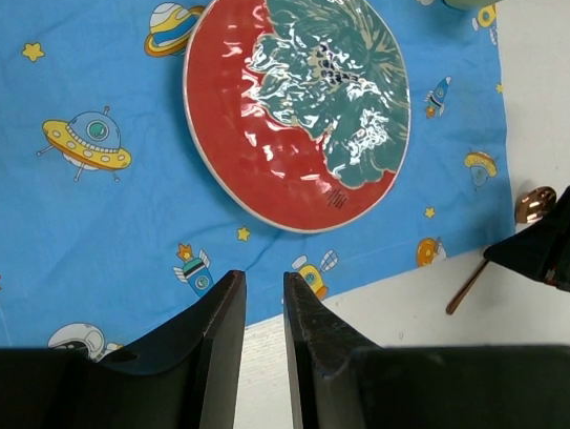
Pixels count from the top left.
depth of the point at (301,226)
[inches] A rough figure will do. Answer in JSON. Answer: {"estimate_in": 14}
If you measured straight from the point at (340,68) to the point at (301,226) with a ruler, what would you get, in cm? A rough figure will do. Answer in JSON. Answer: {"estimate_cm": 15}
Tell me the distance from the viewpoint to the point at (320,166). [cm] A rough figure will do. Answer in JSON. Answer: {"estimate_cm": 36}
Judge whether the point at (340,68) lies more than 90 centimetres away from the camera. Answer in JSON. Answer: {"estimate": false}
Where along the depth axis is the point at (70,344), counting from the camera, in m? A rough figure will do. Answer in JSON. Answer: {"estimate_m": 0.28}
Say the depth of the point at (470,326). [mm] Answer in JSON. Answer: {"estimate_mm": 478}
